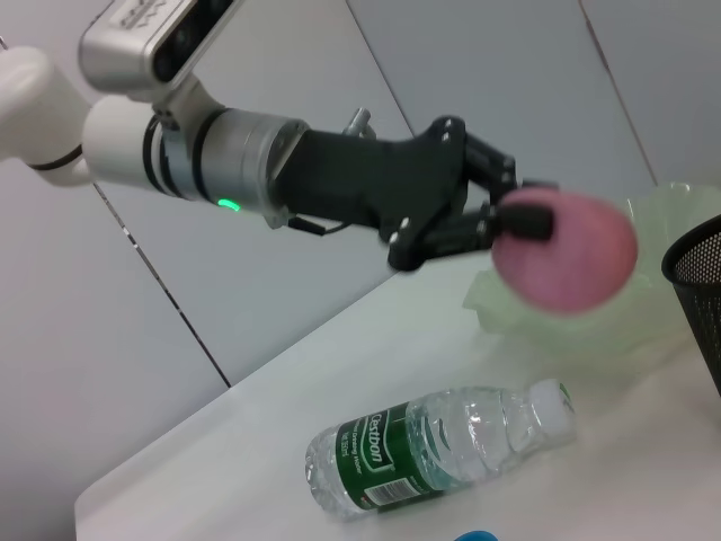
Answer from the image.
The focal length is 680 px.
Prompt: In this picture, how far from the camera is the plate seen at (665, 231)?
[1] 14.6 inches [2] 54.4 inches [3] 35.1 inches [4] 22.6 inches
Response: 4

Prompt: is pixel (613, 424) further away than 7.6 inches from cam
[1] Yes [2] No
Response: 1

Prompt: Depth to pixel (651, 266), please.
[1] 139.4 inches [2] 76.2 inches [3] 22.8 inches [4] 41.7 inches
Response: 3

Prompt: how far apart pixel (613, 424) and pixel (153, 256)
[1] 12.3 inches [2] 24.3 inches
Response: 2

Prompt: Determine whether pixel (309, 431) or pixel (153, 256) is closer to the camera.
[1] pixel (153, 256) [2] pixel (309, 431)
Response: 2

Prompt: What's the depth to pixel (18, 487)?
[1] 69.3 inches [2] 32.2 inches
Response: 2

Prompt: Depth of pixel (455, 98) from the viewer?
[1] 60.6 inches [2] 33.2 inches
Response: 2

